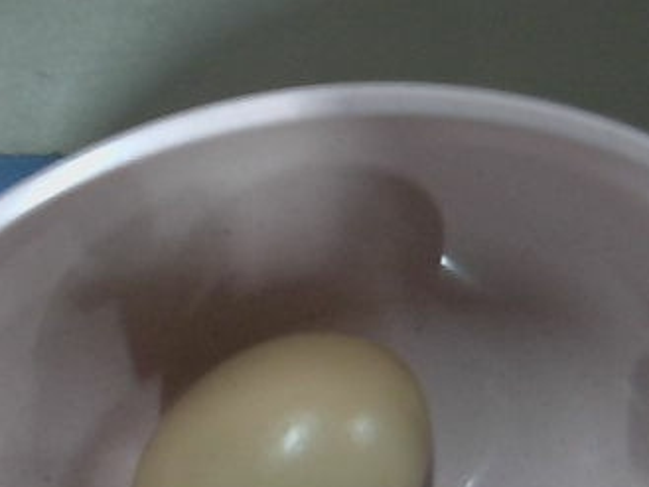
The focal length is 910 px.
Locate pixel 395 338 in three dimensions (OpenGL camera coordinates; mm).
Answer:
(13, -18, -173)

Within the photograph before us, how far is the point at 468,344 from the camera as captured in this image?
17.4 cm

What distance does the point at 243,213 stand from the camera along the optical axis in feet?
0.521

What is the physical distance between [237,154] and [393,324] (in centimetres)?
5.0

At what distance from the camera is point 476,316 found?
17.1cm

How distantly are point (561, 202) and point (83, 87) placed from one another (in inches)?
3.39

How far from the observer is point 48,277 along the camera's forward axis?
141 millimetres

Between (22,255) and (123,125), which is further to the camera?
(123,125)

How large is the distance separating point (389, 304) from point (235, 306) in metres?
0.029

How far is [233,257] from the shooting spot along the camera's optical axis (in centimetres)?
16.5

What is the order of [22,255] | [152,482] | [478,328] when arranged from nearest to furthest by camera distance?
[22,255] → [152,482] → [478,328]

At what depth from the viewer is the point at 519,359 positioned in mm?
173

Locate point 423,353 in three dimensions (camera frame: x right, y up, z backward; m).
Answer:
(0.019, -0.021, -0.175)

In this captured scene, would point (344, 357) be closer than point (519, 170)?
No

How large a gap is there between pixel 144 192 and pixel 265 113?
5.1cm

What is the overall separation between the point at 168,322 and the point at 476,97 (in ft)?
0.292

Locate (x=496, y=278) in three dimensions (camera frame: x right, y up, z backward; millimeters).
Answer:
(31, -6, -165)

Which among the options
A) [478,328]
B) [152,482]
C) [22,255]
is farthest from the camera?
[478,328]

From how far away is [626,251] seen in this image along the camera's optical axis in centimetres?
13.4

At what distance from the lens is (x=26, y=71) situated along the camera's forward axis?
0.162 metres

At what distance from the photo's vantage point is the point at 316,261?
167mm
